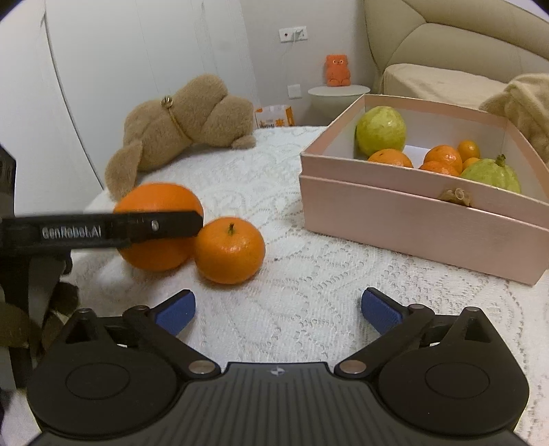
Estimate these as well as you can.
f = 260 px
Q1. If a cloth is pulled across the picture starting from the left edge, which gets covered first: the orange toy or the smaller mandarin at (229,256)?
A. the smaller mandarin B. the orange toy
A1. A. the smaller mandarin

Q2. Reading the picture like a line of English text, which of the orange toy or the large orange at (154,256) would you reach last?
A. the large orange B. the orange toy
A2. B. the orange toy

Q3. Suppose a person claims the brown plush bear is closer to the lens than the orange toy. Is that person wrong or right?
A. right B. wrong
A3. A. right

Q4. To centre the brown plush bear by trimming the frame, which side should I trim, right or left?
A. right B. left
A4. A. right

